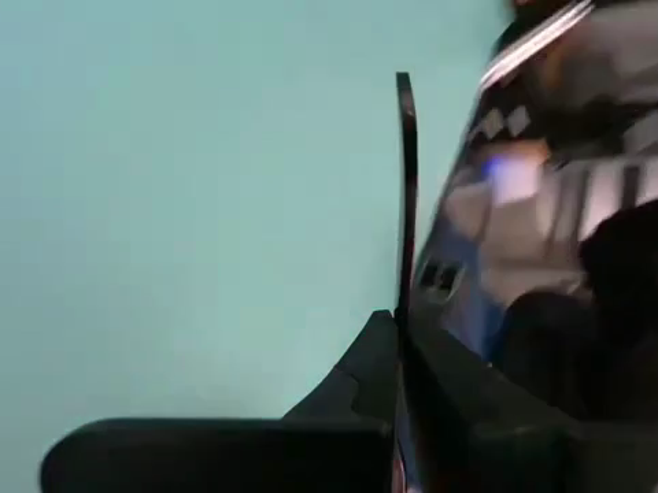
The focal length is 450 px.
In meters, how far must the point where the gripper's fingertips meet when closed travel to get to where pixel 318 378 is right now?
0.282

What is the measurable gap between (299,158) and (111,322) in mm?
176

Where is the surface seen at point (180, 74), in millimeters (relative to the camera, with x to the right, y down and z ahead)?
(-88, -102, 269)

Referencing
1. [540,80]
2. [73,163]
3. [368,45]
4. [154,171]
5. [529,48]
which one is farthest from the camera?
[540,80]

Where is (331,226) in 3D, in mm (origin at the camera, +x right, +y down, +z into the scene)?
(2, -17, 375)

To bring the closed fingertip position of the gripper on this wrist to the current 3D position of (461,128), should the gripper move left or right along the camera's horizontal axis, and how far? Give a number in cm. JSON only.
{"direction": "right", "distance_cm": 14.9}

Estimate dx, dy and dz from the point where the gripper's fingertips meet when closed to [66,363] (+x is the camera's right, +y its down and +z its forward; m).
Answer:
(-0.150, 0.040, 0.123)

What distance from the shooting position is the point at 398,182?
1.467 feet

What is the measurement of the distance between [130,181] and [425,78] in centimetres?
34.5

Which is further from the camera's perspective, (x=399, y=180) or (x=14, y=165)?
(x=399, y=180)

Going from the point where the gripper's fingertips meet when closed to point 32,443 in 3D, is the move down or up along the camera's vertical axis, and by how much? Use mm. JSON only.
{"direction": "down", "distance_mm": 76}

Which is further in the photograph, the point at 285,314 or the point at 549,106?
the point at 549,106

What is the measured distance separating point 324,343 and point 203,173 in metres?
0.175

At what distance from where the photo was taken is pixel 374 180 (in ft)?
1.373

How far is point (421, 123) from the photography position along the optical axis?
475 millimetres

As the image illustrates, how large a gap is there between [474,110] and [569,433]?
1.964 feet

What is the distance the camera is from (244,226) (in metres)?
0.310

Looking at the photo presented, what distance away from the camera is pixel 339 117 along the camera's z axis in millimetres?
376

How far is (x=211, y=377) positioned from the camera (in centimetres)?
29.6

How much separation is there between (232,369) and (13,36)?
8.63 inches

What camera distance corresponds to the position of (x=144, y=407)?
263mm

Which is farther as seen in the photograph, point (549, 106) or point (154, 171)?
point (549, 106)

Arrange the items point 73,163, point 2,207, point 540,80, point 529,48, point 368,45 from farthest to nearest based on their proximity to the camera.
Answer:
1. point 540,80
2. point 529,48
3. point 368,45
4. point 73,163
5. point 2,207

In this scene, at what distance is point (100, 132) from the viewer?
9.37 inches

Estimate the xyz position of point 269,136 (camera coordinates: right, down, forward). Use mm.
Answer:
(-42, -79, 322)

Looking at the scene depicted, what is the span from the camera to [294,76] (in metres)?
0.336
